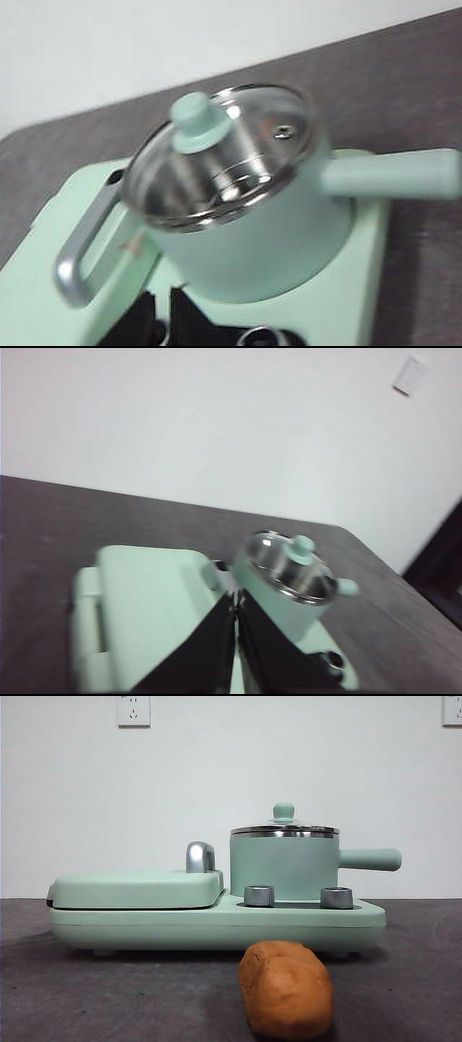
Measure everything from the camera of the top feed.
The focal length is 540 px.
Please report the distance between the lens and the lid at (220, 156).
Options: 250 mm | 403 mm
403 mm
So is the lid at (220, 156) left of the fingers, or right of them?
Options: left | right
right
